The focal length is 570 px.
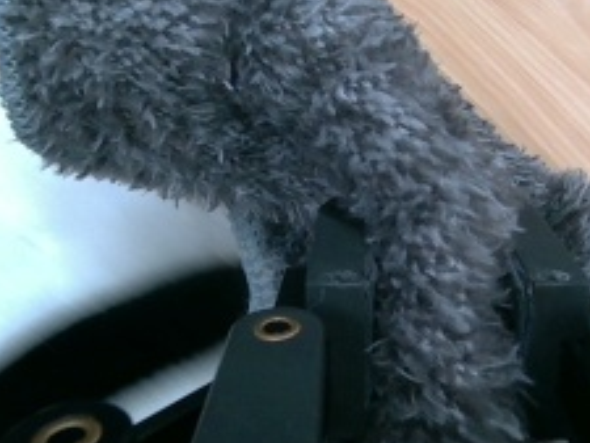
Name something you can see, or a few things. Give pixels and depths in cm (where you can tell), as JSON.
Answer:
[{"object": "grey cloth", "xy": [413, 271], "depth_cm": 8.0}, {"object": "blurred white panda", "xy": [19, 245]}]

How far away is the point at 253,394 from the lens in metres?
0.061

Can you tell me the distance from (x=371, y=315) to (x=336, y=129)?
0.029m

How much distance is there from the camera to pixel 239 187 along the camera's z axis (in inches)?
4.09

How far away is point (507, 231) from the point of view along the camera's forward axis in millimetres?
82

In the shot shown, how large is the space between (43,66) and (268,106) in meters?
0.037

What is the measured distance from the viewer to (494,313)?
0.078 meters

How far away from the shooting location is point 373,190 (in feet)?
0.280

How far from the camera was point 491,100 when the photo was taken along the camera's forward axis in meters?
0.301

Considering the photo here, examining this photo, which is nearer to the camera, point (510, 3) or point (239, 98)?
point (239, 98)

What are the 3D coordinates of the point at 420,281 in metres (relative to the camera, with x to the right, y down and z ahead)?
(0.018, 0.008, 0.079)

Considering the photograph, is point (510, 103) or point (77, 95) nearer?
point (77, 95)

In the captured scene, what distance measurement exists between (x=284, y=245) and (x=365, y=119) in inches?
1.19

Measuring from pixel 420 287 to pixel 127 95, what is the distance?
0.057 metres

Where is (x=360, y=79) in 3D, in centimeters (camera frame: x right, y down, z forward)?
(1.0, -2.2, 8.8)

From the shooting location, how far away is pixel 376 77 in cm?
8.8

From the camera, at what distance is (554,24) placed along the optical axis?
318mm

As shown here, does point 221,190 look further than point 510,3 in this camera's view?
No
